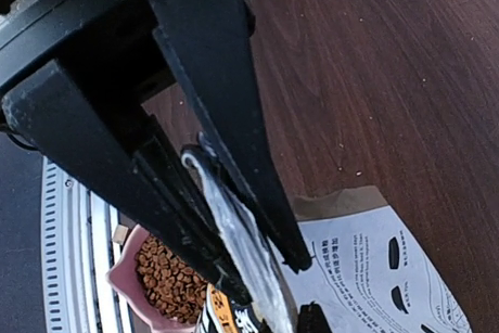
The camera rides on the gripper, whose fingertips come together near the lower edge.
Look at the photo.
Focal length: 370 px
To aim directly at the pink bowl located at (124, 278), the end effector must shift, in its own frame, down.
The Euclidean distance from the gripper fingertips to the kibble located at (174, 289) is 268 millimeters.
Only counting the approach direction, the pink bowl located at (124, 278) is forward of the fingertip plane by 163 millimeters.
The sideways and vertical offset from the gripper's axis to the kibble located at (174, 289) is 111 millimeters to the left and 184 millimeters down.
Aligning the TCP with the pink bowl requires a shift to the left.
